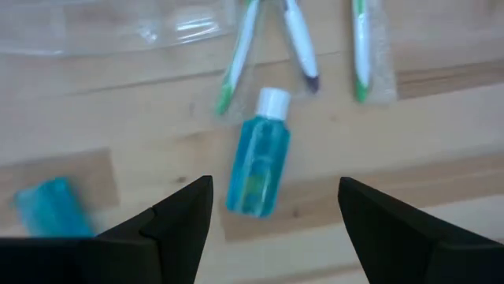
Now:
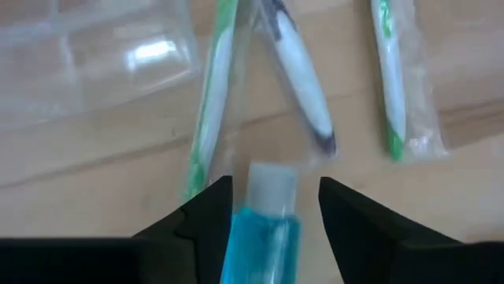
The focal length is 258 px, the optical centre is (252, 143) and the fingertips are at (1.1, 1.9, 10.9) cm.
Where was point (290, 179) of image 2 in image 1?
[286, 98]
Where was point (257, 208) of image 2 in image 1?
[261, 114]
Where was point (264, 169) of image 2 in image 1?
[269, 90]
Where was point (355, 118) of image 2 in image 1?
[334, 69]
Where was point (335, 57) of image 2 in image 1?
[324, 25]
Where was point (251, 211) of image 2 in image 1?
[258, 115]
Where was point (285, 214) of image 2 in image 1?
[280, 119]
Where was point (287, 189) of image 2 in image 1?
[283, 103]
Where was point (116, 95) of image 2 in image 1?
[185, 36]
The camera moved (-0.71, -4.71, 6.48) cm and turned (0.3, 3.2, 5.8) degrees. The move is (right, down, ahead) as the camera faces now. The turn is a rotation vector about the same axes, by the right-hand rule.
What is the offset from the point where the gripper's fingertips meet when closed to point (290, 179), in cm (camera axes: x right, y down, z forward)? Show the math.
In image 1: (286, 98)
Lens distortion: small
Without the rotation = (286, 98) rotated by (-0.3, -3.2, -5.8) degrees = (267, 97)
Shift in y = 97 - 179 = -82 px
Pixels from centre = 97 - 143 = -46 px
Depth = (focal length × move down - pixels from centre × move ahead) / shift = (258 × (-4.71) - (-46) × 6.48) / (-82) = (-1215.18 - (-298.08)) / (-82) = -917.1 / (-82) = 11.2 cm
Right of the camera = (x - centre x) × depth / focal length = (290 - 252) × 11.2 / 258 = 1.6 cm
Down from the camera = (y - centre y) × depth / focal length = (179 - 143) × 11.2 / 258 = 1.6 cm
From the fingertips = (right, down, depth) - fingertips = (1.6, 1.6, 11.2) - (1.1, 1.9, 10.9) = (0.5, -0.3, 0.3) cm
Between the fingers? yes
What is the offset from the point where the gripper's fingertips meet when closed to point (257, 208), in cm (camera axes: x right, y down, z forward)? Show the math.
In image 1: (261, 114)
Lens distortion: small
Without the rotation = (261, 114) rotated by (-0.3, -3.2, -5.8) degrees = (244, 115)
Shift in y = 115 - 208 = -93 px
Pixels from centre = 115 - 143 = -28 px
Depth = (focal length × move down - pixels from centre × move ahead) / shift = (258 × (-4.71) - (-28) × 6.48) / (-93) = (-1215.18 - (-181.44)) / (-93) = -1033.74 / (-93) = 11.1 cm
Right of the camera = (x - centre x) × depth / focal length = (257 - 252) × 11.1 / 258 = 0.2 cm
Down from the camera = (y - centre y) × depth / focal length = (208 - 143) × 11.1 / 258 = 2.8 cm
From the fingertips = (right, down, depth) - fingertips = (0.2, 2.8, 11.1) - (1.1, 1.9, 10.9) = (-0.9, 0.9, 0.2) cm
Between the fingers? maybe
